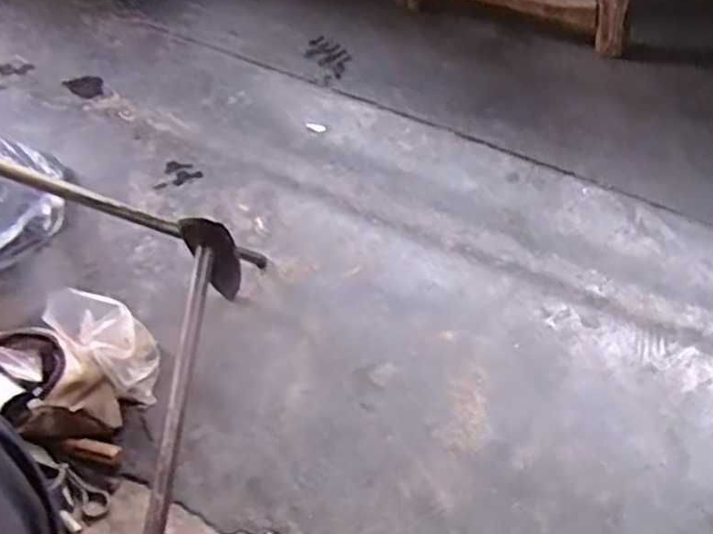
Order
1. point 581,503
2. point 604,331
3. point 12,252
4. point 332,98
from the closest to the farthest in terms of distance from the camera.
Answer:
point 581,503 → point 604,331 → point 12,252 → point 332,98

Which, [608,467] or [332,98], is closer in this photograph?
[608,467]

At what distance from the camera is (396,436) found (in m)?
0.76

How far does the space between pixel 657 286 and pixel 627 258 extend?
51mm

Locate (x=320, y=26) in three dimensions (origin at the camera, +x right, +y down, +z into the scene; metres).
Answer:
(-0.044, -0.348, 1.140)

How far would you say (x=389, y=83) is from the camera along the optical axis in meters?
1.07

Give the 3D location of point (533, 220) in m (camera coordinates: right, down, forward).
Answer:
(0.228, -0.058, 0.919)

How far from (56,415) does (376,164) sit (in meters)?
0.47

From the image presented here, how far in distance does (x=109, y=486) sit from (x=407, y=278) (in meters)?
0.39

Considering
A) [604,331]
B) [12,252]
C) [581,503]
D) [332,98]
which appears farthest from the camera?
[332,98]

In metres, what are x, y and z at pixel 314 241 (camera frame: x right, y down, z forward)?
(-0.046, -0.028, 0.920)

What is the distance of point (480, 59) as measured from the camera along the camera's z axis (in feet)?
3.71

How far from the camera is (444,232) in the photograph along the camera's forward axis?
0.92 metres

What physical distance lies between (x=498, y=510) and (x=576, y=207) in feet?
1.34

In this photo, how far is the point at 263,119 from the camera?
104.8 cm

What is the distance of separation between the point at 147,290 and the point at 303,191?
8.98 inches

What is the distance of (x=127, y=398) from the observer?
805mm

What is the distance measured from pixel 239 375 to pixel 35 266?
0.28 meters

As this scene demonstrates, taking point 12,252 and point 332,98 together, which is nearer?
point 12,252

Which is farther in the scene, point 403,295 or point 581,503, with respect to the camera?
point 403,295

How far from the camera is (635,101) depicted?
3.262ft

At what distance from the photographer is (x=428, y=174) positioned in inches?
38.06

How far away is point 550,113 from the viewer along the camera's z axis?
1023mm
